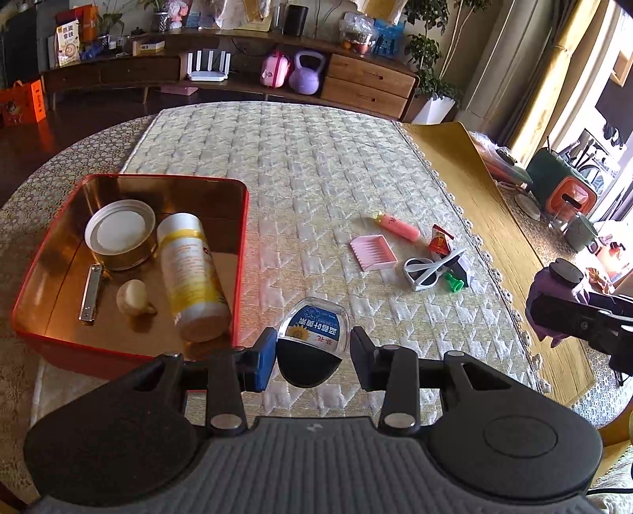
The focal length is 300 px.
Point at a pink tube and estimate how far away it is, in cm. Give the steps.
Location: (398, 225)
Edges: (376, 216), (419, 237)
Apparent size = √((419 - 376)² + (237 - 216)²) = 48 px
Physical size ≈ 6.2 cm
Distance from the camera = focal length · physical size / apparent size = 300 · 6.2 / 48 = 38.8 cm
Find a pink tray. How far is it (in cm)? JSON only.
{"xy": [373, 252], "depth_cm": 33.6}
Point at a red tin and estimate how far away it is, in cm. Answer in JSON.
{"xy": [241, 253], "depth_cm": 21.8}
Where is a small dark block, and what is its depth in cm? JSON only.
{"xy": [463, 273], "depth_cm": 33.7}
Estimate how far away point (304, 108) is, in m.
0.576
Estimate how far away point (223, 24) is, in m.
1.282
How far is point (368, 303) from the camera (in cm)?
29.4
